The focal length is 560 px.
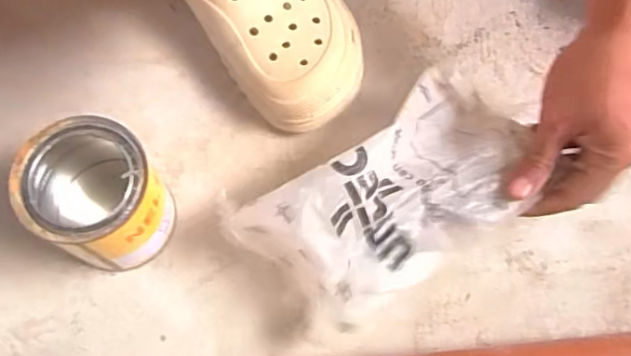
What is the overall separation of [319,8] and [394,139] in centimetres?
14.6

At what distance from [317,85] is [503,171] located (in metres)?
0.152

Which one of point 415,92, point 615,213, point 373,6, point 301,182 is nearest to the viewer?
point 301,182

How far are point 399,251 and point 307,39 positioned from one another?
18.1cm

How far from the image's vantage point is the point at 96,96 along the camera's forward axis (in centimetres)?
47.3

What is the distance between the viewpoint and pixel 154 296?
0.428m

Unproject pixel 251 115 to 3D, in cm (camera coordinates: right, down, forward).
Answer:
(-5.5, -5.4, 47.9)

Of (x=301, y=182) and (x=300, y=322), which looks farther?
(x=300, y=322)

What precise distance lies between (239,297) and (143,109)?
0.583ft

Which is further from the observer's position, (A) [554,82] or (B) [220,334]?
(B) [220,334]

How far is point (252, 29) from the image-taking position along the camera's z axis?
43.6cm

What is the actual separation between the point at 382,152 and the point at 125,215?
170mm

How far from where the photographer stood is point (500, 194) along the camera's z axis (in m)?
0.401

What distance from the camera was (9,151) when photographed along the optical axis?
464 millimetres

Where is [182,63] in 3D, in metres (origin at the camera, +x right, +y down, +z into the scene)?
(-0.116, -0.099, 0.489)

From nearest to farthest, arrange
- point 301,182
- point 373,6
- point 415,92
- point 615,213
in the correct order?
point 301,182
point 415,92
point 615,213
point 373,6

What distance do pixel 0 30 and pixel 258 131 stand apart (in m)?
0.247

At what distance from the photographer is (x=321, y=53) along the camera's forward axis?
44.1cm

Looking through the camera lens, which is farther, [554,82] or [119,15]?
[119,15]

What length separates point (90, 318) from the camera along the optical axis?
420 mm

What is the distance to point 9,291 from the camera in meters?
0.422

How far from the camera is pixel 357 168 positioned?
0.362 meters

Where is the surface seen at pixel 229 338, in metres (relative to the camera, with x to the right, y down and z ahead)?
(-0.064, 0.120, 0.418)
